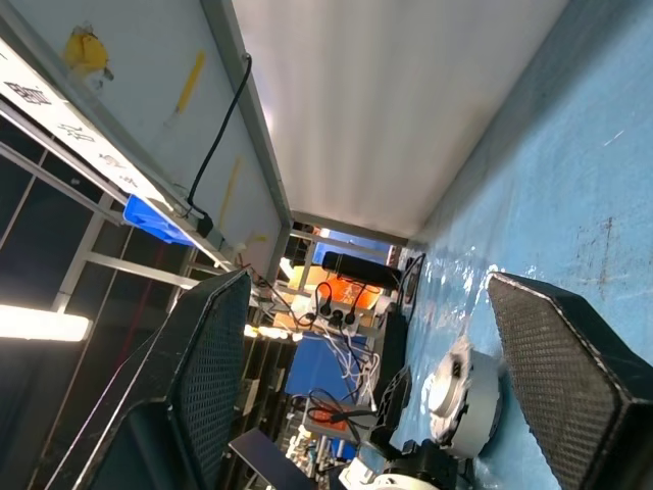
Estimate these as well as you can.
3D distance between pixel (528, 233) and pixel (534, 177) ... 6.6 cm.
proximity winner pixel (534, 177) vs pixel (504, 180) ... Pixel (534, 177).
nearer to lens (pixel (557, 308) / pixel (150, 111)) ... Pixel (557, 308).
farther of pixel (606, 296) and pixel (528, 233) ... Pixel (528, 233).
depth reading for pixel (258, 125) ... 70.0 cm.
pixel (606, 296) to pixel (150, 111) straight line ... 42.6 cm.
